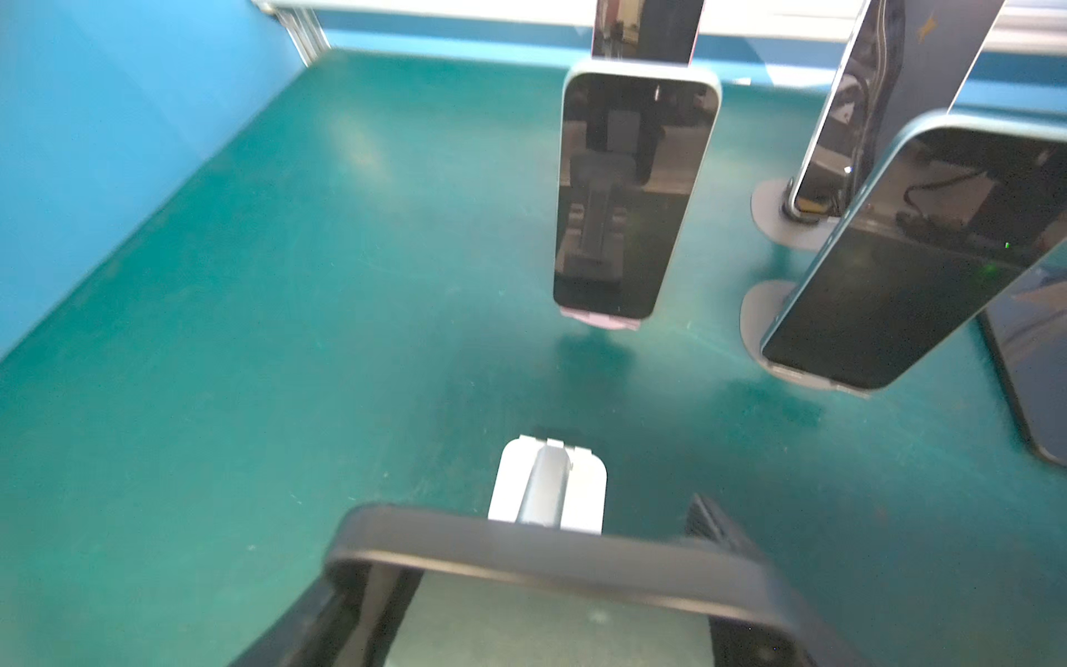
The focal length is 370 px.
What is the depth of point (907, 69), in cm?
23.8
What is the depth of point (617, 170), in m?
0.20
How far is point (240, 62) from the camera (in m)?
0.47
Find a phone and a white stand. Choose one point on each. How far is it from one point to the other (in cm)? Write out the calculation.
Phone: at (639, 109), depth: about 17.3 cm
White stand: at (794, 234), depth: about 32.7 cm
Difference across the image: about 18.0 cm
Depth difference = 32.7 - 17.3 = 15.4 cm
Distance = sqrt(difference across the image^2 + depth difference^2) = sqrt(18.0^2 + 15.4^2) = 23.7 cm
